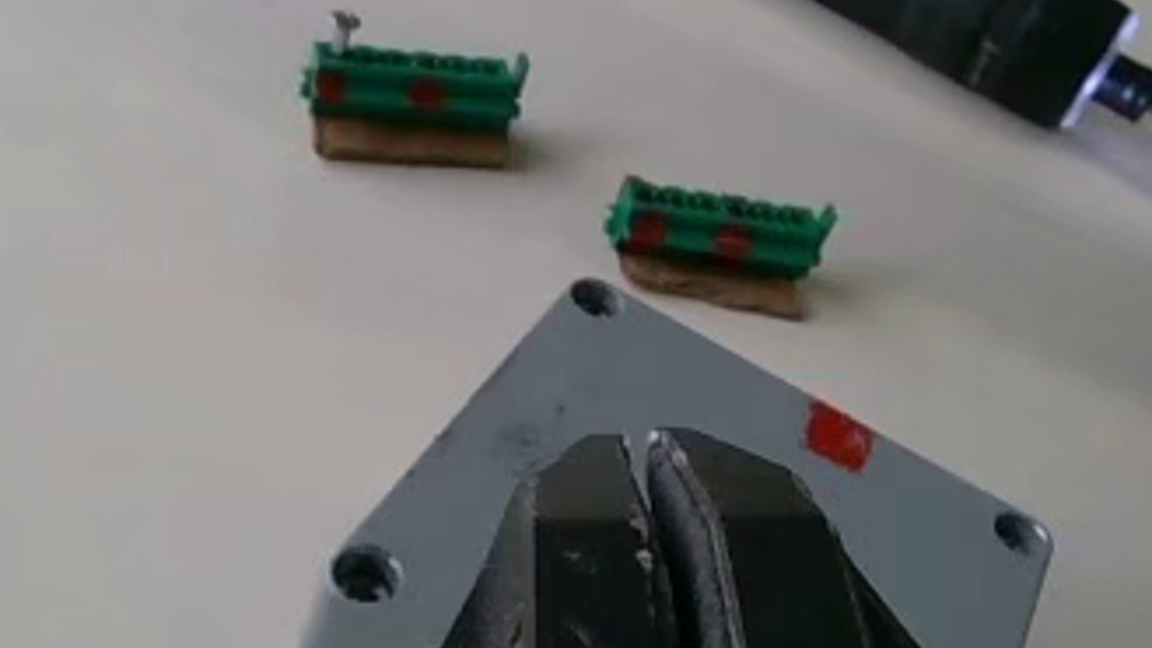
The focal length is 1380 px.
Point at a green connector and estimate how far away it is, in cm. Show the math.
Position in the image: (663, 222)
Opposite edges: (612, 213), (819, 246)
Size in the image = √((819 − 612)² + (246 − 213)²) = 210 px
True size ≈ 4.6 cm
Depth = focal length × true size ÷ size in the image = 1380 × 4.6 ÷ 210 = 30.2 cm
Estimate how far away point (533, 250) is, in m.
0.283
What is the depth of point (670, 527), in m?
0.078
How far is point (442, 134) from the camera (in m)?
0.296
